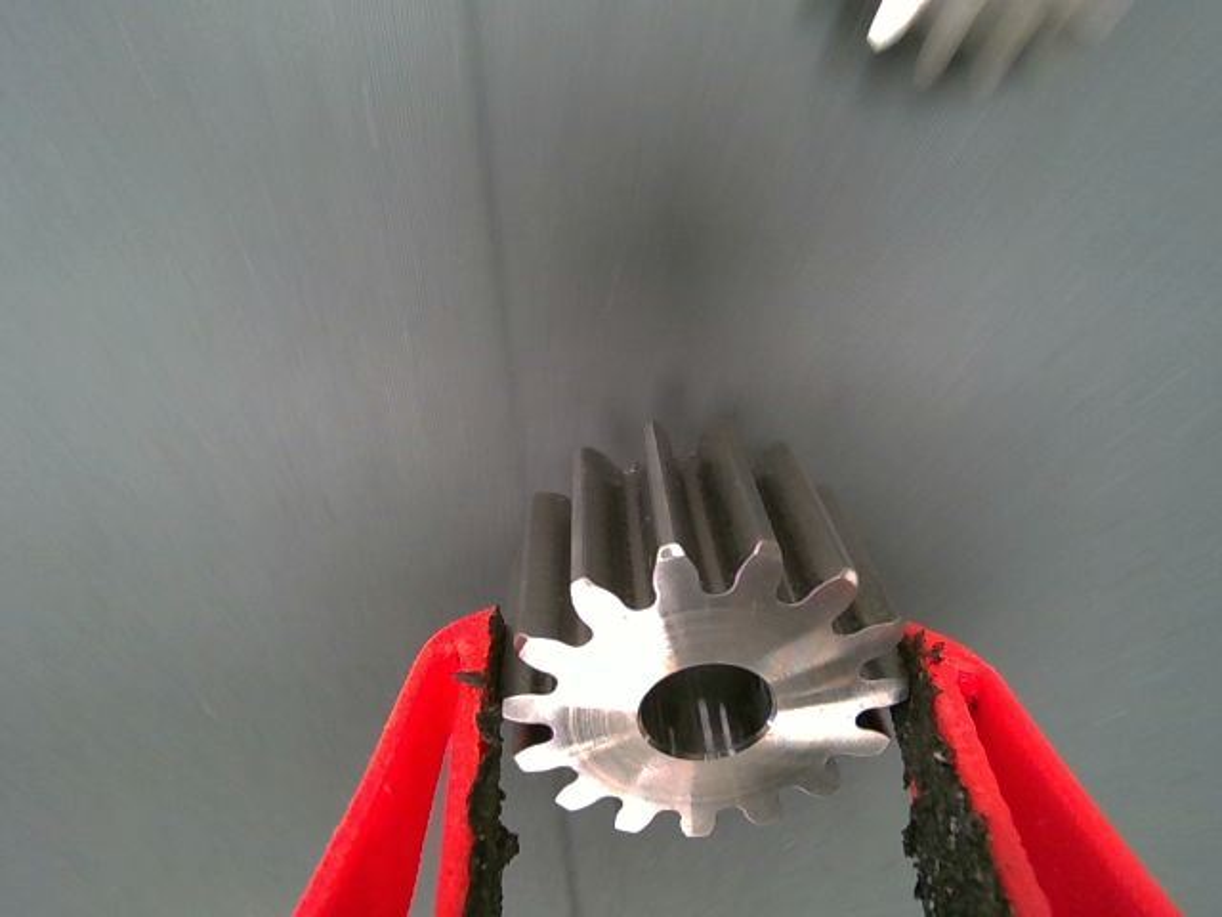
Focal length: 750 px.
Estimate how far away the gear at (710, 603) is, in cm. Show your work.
Actual size ~ 5.2 cm
Edges: (695, 836), (722, 430)
Apparent size = sqrt((722 - 695)**2 + (836 - 430)**2) = 407 px
Depth = focal length * actual size / apparent size = 750 * 5.2 / 407 = 9.6 cm
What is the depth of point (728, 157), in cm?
12.0
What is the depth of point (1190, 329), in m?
0.133
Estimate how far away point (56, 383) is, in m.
0.132
